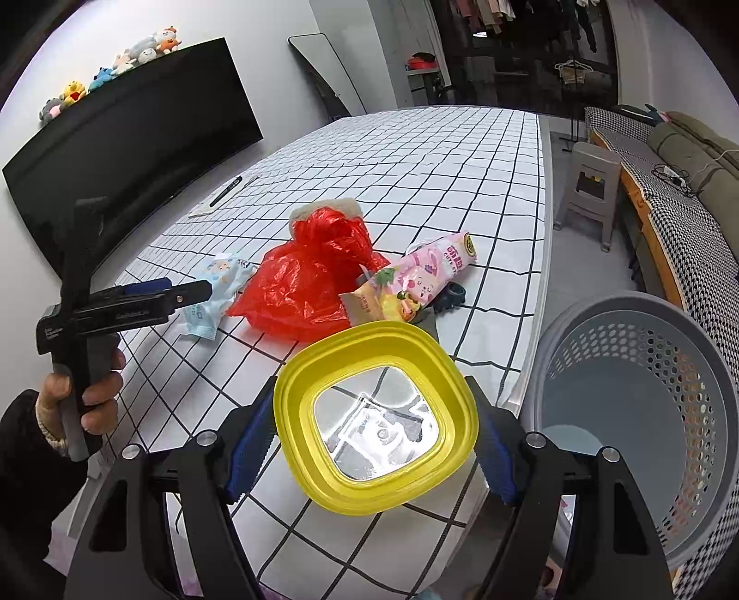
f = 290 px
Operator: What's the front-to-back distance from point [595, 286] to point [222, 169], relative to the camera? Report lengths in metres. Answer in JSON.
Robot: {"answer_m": 0.344}
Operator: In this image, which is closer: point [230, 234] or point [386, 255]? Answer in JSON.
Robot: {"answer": "point [386, 255]"}
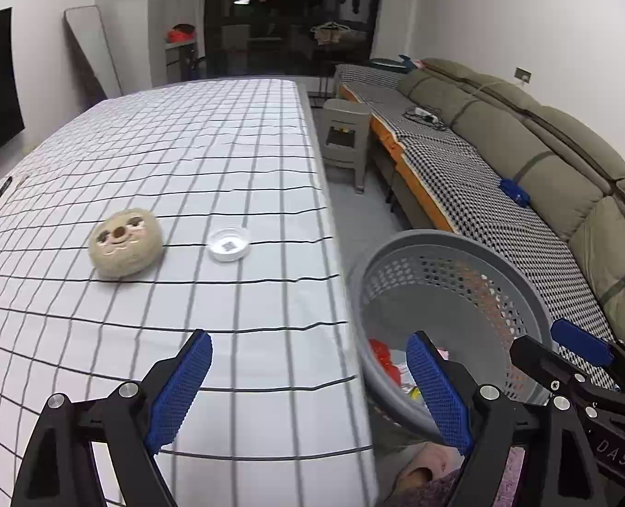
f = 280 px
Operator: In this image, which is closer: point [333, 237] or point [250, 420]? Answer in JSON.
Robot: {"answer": "point [250, 420]"}
